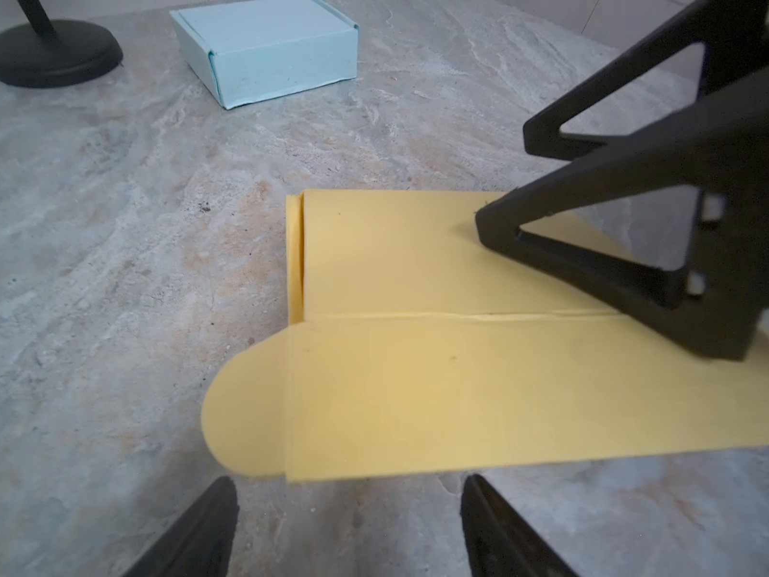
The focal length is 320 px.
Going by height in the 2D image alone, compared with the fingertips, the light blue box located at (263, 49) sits higher.
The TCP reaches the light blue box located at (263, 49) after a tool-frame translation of 7 cm left, 15 cm up and 29 cm forward.
